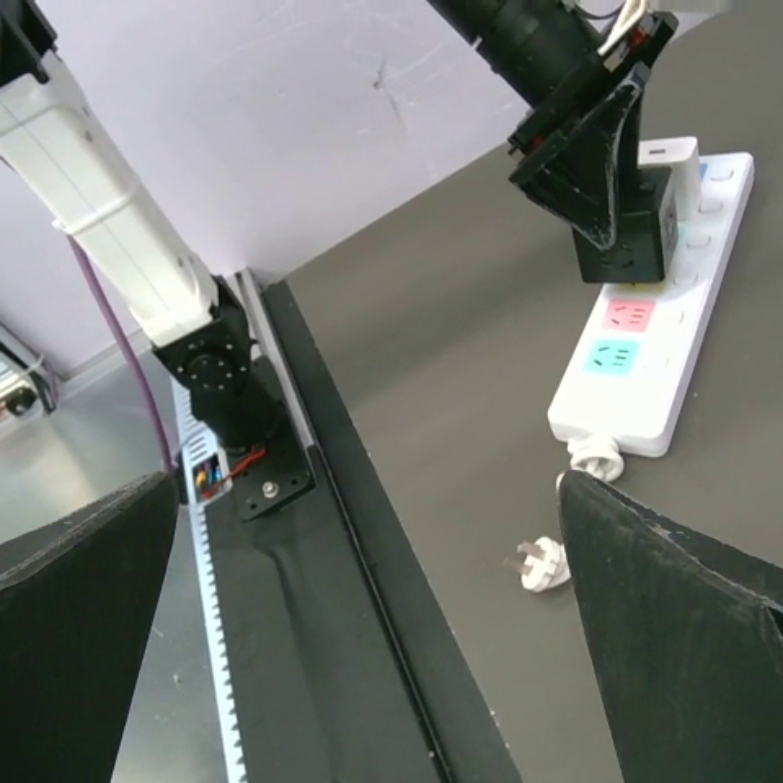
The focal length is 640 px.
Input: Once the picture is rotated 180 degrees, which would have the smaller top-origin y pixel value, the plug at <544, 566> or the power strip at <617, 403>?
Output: the plug
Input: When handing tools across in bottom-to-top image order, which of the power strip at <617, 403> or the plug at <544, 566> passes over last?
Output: the power strip
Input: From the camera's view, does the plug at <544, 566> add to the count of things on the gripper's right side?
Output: yes
